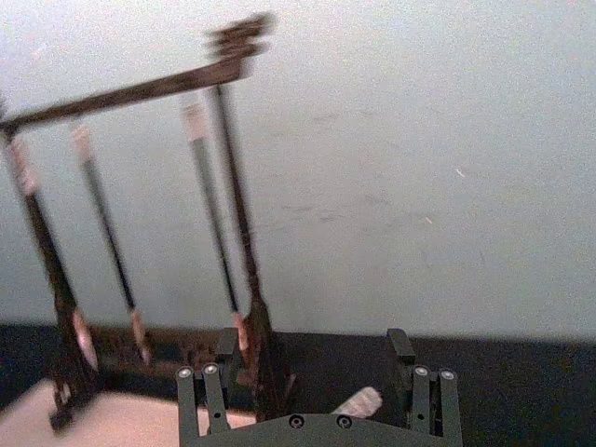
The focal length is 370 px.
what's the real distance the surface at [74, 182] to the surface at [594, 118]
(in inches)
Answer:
26.6
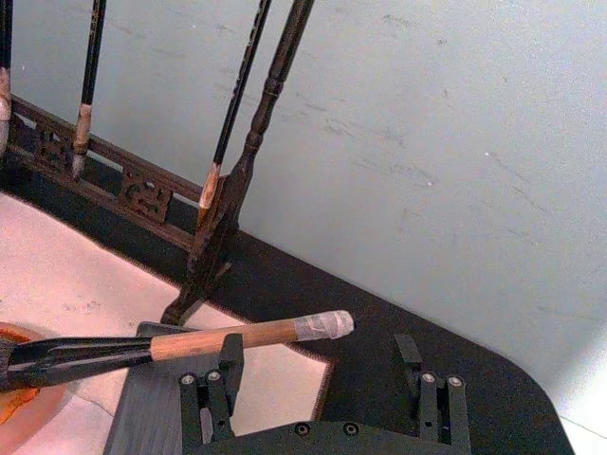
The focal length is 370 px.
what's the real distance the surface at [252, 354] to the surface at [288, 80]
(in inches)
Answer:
11.5
